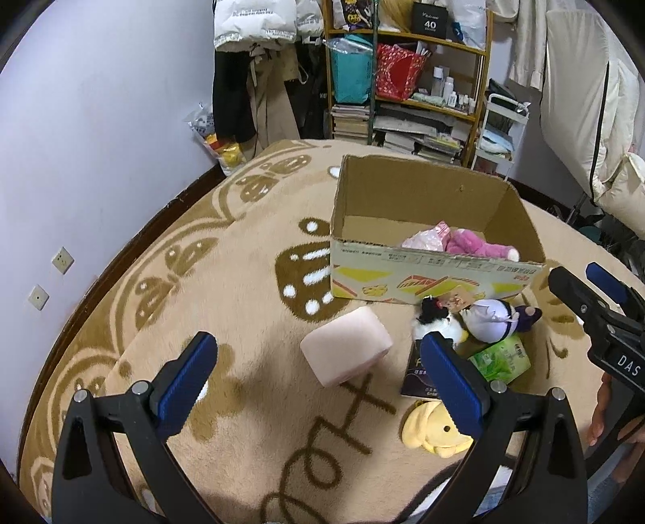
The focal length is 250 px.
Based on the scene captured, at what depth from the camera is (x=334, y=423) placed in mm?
211

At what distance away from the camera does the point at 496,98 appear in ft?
2.07

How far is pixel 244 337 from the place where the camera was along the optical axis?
0.883ft

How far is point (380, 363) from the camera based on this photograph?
0.25 m

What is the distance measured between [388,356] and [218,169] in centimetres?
134.5

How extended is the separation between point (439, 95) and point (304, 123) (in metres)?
0.67

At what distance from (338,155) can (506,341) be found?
1.596ft

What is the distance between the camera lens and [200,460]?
17.8 cm

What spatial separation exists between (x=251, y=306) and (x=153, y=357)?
15.0cm

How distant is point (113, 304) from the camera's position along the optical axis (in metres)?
0.30

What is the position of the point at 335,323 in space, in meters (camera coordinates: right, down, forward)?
(0.015, 0.055, 0.222)

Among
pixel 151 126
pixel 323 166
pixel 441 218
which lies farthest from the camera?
pixel 151 126

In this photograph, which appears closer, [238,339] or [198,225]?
[238,339]

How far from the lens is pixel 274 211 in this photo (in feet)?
1.28

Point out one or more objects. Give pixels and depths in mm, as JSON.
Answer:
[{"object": "dark packet", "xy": [417, 375], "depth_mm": 220}, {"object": "blanket", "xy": [226, 282], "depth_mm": 314}, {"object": "open cardboard box", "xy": [423, 278], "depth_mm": 235}, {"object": "cluttered shelf", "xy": [407, 81], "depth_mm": 785}, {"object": "pink packet", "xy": [427, 238], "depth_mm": 302}, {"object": "white-and-black plush", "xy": [437, 321], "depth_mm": 236}]

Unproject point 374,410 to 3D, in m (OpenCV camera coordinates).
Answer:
(0.056, 0.149, 0.216)

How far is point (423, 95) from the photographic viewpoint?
2.772ft

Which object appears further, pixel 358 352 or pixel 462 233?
pixel 462 233
